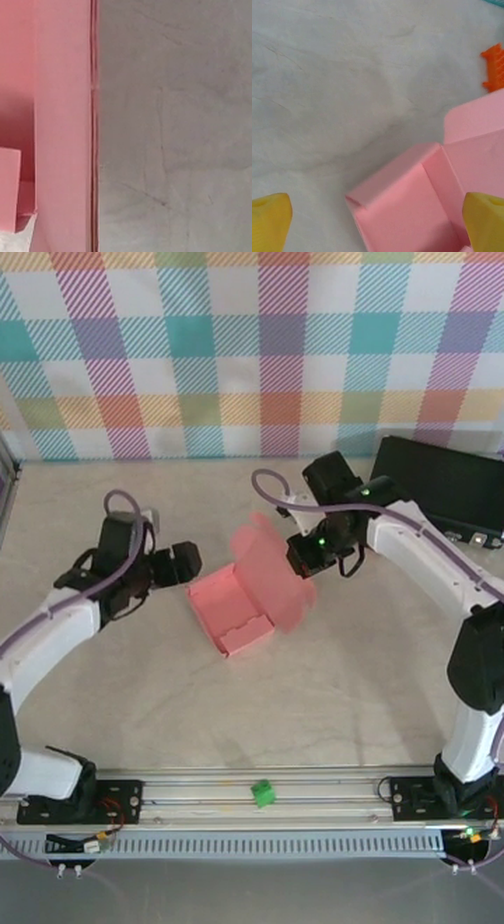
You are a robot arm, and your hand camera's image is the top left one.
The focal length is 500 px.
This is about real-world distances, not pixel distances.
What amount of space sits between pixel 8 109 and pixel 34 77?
22mm

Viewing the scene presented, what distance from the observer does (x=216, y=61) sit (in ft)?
0.80

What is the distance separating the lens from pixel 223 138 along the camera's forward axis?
0.25 m

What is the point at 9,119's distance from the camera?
25.4 cm

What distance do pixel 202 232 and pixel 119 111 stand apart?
0.07 meters

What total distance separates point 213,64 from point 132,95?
42 mm

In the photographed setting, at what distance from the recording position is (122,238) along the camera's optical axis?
25.8 centimetres

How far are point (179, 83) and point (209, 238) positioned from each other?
0.08 metres

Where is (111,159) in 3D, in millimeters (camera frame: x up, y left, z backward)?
(-17, 8, -256)

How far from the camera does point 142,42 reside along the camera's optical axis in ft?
0.81

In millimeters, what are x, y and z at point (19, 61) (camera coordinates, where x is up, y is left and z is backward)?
(33, 54, -248)

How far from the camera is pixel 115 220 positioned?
258 mm

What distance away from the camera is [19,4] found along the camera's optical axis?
24.3cm

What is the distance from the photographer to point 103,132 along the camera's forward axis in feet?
0.84

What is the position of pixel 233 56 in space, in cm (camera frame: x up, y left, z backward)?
(3.4, -5.1, -24.1)

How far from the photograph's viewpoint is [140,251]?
25.7cm

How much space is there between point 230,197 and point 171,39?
0.269ft
